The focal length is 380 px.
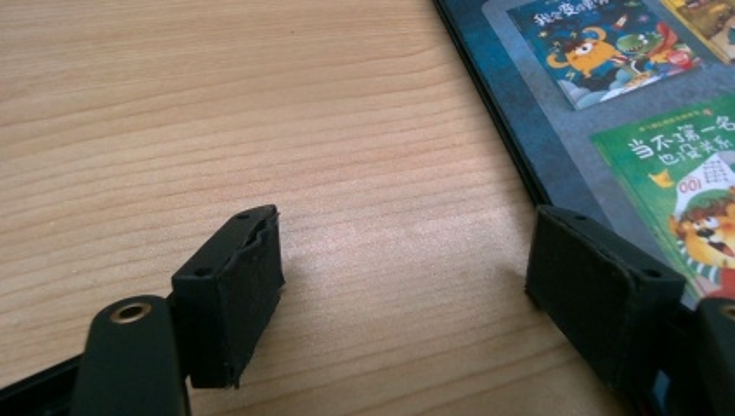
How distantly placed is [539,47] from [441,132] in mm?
45

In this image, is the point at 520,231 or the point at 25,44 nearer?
the point at 520,231

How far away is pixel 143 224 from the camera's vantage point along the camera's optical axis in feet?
0.368

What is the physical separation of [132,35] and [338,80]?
0.093m

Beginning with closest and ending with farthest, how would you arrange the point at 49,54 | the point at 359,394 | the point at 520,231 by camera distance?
the point at 359,394
the point at 520,231
the point at 49,54

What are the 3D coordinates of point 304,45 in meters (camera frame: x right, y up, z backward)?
(-0.026, 0.066, -0.152)

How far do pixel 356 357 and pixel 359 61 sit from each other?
0.109m

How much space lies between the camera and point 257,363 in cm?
9.3

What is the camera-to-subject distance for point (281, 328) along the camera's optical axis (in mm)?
97

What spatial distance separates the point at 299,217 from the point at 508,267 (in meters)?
0.062

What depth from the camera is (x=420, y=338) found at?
9.5 centimetres

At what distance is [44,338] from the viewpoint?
0.096m

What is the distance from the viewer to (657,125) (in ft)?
0.348

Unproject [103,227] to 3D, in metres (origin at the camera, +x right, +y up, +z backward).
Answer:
(-0.079, -0.006, -0.112)

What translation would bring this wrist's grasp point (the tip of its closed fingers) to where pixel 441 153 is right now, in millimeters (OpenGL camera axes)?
(14, 25, -11)

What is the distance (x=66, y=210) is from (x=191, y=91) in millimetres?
58

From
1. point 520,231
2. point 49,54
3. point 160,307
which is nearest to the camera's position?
point 160,307

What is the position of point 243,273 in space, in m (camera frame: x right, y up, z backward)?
(-0.024, -0.012, -0.072)

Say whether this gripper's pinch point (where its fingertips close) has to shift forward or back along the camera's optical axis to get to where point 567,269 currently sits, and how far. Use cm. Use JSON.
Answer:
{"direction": "back", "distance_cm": 3.7}

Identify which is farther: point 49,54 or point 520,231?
point 49,54

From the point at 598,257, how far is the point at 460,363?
0.043 m

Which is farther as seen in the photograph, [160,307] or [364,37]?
[364,37]

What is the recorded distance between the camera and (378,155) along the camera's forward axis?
0.406 ft

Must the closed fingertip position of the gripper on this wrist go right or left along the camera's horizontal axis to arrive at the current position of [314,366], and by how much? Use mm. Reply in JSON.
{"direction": "left", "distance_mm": 24}

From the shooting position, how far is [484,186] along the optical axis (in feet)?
0.384

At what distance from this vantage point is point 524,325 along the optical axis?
0.096 metres

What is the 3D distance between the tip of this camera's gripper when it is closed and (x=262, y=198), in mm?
44
